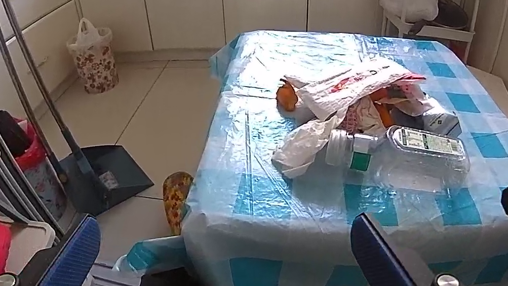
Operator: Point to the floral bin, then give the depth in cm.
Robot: (93, 62), 127.8 cm
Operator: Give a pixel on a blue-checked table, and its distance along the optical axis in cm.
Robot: (327, 240), 26.9 cm
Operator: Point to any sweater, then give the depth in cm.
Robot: I can't see the sweater here.
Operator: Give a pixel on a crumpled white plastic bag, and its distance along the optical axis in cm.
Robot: (302, 143), 32.6 cm
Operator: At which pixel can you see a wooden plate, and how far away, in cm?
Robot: No wooden plate in view, so I can't say.
